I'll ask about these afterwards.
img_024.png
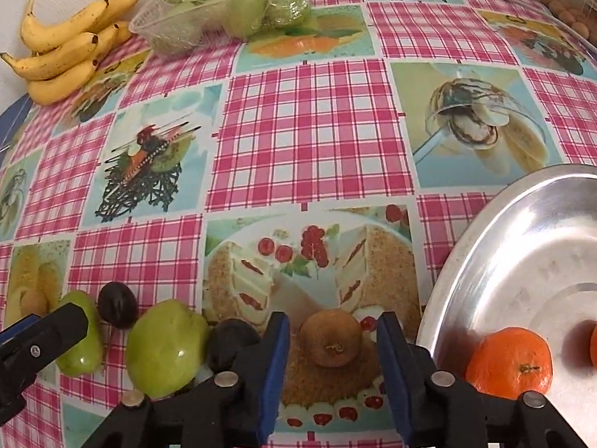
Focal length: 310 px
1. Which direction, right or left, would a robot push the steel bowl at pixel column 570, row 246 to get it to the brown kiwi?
left
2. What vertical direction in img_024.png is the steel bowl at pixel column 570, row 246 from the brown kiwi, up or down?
up
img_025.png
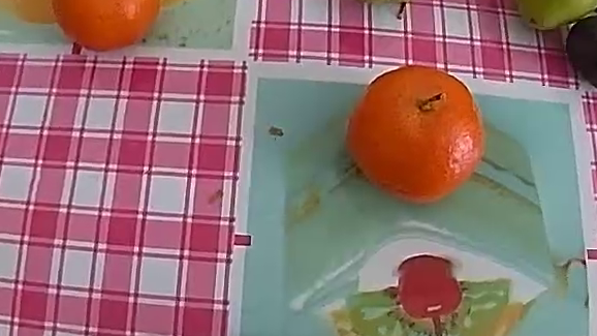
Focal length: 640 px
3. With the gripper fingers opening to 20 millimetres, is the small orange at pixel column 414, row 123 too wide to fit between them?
yes
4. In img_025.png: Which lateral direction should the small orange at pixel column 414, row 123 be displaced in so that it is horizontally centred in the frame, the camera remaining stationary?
left
